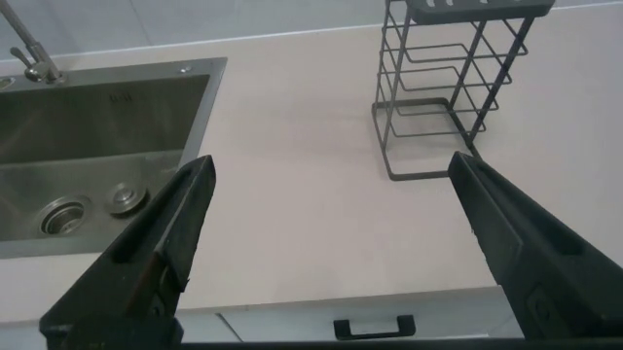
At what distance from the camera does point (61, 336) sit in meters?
0.063

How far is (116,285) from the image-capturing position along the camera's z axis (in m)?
0.071

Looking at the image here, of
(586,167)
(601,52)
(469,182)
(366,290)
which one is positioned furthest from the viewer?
(601,52)

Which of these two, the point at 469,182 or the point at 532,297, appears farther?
the point at 469,182

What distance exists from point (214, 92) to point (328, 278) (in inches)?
16.05

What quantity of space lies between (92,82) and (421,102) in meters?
0.637

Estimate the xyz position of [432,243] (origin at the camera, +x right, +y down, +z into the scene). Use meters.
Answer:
(0.131, 0.068, 0.337)

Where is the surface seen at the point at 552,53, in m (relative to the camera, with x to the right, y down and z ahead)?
(0.470, -0.244, 0.602)

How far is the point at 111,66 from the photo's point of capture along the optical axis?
680 millimetres

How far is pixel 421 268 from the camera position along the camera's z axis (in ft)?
1.048

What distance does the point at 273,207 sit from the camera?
1.258 feet

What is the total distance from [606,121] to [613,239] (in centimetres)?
23.1

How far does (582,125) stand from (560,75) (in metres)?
0.149

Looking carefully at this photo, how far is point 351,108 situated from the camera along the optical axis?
511 mm

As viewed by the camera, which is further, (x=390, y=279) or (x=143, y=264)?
(x=390, y=279)

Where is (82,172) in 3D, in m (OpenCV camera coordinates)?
(-0.528, -0.017, 0.728)

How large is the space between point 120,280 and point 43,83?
2.604ft

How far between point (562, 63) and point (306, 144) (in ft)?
1.697

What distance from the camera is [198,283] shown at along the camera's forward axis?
32.4cm

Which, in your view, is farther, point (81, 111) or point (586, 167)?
point (81, 111)

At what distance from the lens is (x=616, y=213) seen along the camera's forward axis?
352 millimetres

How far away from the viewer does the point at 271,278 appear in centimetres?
32.2

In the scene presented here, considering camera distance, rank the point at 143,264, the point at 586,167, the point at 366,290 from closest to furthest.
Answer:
the point at 143,264
the point at 366,290
the point at 586,167
